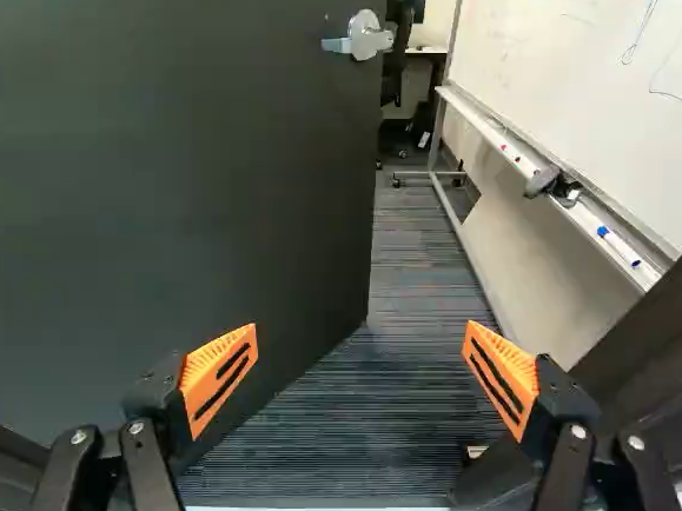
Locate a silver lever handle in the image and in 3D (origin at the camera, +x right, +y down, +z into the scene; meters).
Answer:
[359, 38], at (0.034, -0.387, 0.510)

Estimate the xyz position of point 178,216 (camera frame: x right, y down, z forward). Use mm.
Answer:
(-271, -65, 482)

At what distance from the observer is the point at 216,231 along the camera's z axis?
540 mm

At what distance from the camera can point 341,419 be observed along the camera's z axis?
35.95 inches

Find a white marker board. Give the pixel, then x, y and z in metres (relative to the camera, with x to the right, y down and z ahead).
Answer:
(590, 75), at (0.611, -0.440, 0.660)

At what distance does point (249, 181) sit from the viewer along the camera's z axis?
1.777ft

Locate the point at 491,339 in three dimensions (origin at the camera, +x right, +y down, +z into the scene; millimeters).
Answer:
(84, 47, 151)

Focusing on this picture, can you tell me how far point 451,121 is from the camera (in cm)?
204.8

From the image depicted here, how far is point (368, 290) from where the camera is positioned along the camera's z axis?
3.501 feet

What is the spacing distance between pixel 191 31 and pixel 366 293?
34.39 inches

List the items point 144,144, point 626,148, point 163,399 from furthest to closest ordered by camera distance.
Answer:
point 626,148
point 144,144
point 163,399

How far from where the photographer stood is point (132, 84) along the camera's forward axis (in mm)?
370

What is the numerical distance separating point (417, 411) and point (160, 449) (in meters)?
1.00

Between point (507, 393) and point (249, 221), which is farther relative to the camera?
point (249, 221)

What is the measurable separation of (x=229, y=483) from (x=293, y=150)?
926mm

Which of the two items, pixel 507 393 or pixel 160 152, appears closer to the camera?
pixel 507 393

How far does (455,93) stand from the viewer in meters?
1.48

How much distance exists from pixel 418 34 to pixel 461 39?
1.19 meters

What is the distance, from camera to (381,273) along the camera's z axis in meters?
1.41
